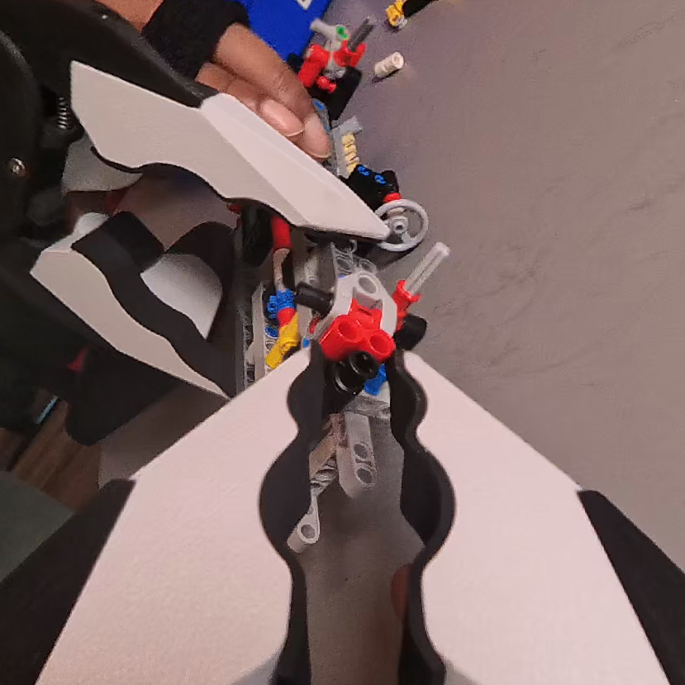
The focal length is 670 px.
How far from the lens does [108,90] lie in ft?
0.673

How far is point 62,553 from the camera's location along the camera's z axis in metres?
0.082

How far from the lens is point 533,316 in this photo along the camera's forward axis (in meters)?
0.209

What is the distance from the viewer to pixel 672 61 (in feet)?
0.728

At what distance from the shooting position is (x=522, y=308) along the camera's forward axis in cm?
21.4

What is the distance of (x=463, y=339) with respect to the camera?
0.749ft
